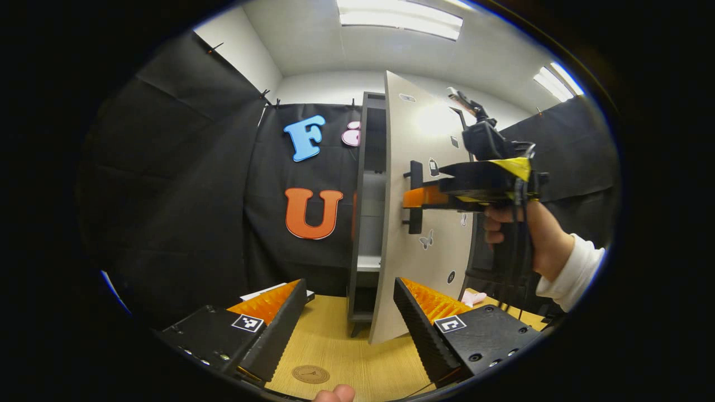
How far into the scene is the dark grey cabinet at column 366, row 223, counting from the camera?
Depth: 71.1 centimeters.
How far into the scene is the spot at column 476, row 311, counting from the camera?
Depth: 6.5 centimeters.
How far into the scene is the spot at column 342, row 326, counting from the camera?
Depth: 51.3 centimeters.
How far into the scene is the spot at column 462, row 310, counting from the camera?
Depth: 7.7 centimeters.
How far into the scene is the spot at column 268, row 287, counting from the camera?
Depth: 79.2 centimeters.
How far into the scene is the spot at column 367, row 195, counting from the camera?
Depth: 72.8 centimeters.
